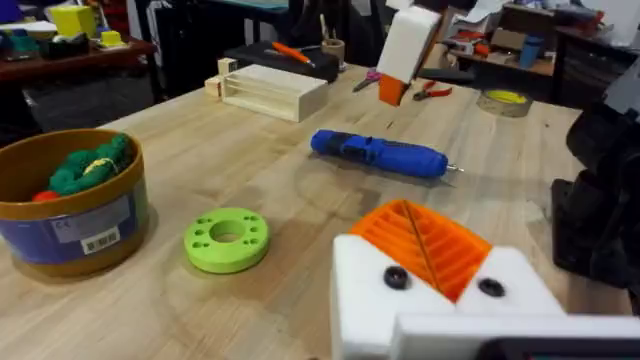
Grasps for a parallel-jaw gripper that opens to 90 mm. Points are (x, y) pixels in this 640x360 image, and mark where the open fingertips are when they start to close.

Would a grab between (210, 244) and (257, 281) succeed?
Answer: No

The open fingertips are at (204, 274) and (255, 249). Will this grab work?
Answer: No

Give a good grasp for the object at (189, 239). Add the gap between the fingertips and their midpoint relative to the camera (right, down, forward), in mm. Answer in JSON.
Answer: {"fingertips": [[227, 237], [238, 289]], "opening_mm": 75, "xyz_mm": [-86, 80, 372]}

